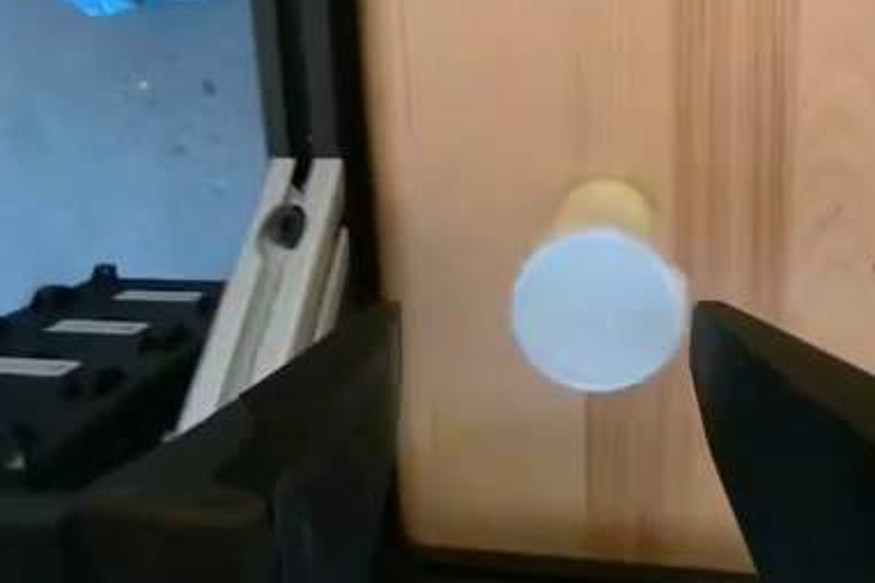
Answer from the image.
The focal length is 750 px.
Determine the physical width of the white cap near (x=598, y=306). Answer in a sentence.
The white cap near (x=598, y=306) is approximately 2.6 cm in width.
